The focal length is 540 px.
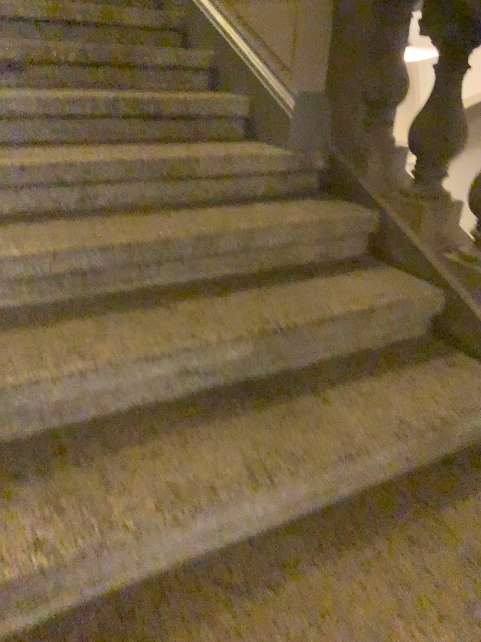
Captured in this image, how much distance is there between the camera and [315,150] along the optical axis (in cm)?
198

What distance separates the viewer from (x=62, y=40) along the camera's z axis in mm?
2029

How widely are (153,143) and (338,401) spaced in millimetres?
1081

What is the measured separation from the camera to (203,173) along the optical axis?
5.95ft

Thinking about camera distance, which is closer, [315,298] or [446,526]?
[446,526]

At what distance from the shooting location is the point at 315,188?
6.55 feet

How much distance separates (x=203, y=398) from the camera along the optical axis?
4.23 ft

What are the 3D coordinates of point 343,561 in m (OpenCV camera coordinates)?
(0.21, 0.49, 1.06)

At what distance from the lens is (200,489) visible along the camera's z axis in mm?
1035

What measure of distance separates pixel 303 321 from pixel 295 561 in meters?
0.58

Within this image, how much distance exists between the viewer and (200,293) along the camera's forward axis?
149cm

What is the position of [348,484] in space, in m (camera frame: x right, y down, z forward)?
(0.25, 0.39, 1.24)

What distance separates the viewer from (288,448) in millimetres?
1131

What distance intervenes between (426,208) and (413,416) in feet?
2.48

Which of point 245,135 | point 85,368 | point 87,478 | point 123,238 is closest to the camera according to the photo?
point 87,478

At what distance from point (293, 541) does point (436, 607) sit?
0.93ft

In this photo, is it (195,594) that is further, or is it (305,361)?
(305,361)

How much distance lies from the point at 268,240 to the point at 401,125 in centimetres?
57

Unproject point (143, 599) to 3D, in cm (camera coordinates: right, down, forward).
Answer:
(-17, 50, 94)

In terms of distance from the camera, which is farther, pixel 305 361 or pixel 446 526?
pixel 305 361

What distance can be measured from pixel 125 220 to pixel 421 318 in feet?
3.00

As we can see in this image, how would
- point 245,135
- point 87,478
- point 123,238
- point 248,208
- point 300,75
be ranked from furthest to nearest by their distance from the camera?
point 245,135
point 300,75
point 248,208
point 123,238
point 87,478

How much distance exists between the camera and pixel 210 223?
5.09 ft
